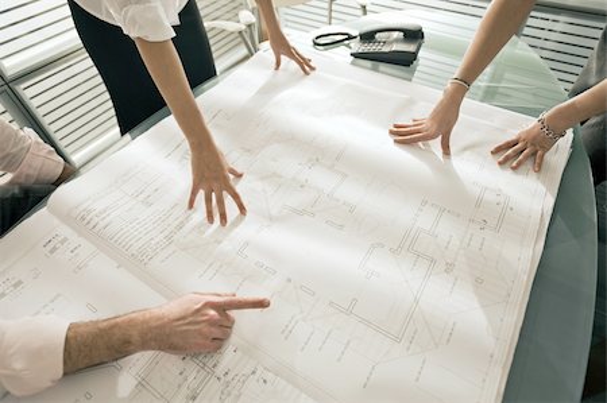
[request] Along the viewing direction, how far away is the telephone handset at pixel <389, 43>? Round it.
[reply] 121 cm
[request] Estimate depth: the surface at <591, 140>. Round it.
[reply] 110 cm
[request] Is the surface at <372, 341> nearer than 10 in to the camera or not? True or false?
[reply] false
